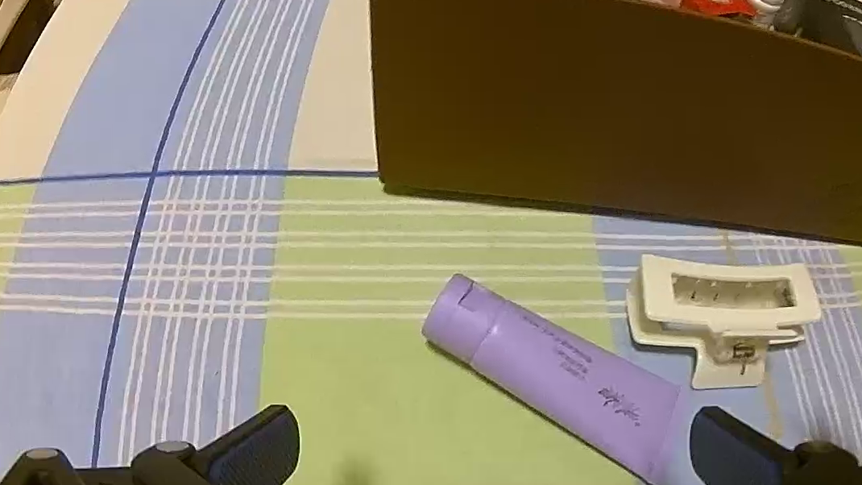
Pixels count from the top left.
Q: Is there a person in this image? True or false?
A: false
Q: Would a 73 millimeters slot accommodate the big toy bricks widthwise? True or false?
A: I'd need a view that shows the big toy bricks, and this one doesn't.
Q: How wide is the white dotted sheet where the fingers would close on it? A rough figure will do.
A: There isn't a white dotted sheet in this view.
